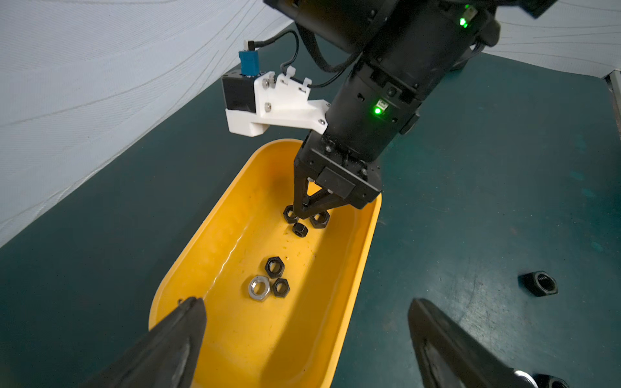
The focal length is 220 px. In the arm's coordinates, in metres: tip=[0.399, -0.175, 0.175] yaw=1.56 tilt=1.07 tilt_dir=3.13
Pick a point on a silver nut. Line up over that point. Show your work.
Silver nut: pixel (259, 279)
Going straight down, the gripper lands at: (308, 331)
Gap right in the image ≈ -0.055 m
Gap up in the image ≈ 0.047 m
Image right, in the arm's axes = (cos(yaw), sin(yaw)) = (cos(1.56), sin(1.56)) = (0.011, 1.000)
Image up, in the arm's axes = (-sin(yaw), cos(yaw)) = (-1.000, 0.011)
Move = gap right × image right + gap up × image up = -0.055 × (0.011, 1.000) + 0.047 × (-1.000, 0.011) = (-0.048, -0.054) m
Goal = tip + move = (0.399, -0.175) + (-0.048, -0.054) = (0.351, -0.229) m
Distance to move = √((-0.048)² + (-0.054)²) = 0.072 m
Lined up to begin with (within 0.02 m)? 0.072 ≥ 0.02, so no
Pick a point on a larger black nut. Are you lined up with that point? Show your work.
Larger black nut: pixel (540, 283)
Going straight down, the gripper lands at: (308, 331)
Gap right in the image ≈ 0.268 m
Gap up in the image ≈ 0.043 m
Image right, in the arm's axes = (cos(yaw), sin(yaw)) = (cos(1.56), sin(1.56)) = (0.011, 1.000)
Image up, in the arm's axes = (-sin(yaw), cos(yaw)) = (-1.000, 0.011)
Move = gap right × image right + gap up × image up = 0.268 × (0.011, 1.000) + 0.043 × (-1.000, 0.011) = (-0.040, 0.268) m
Goal = tip + move = (0.399, -0.175) + (-0.040, 0.268) = (0.359, 0.093) m
Distance to move = √((-0.040)² + 0.268²) = 0.271 m
Lined up (within 0.02 m)? 0.271 ≥ 0.02, so no
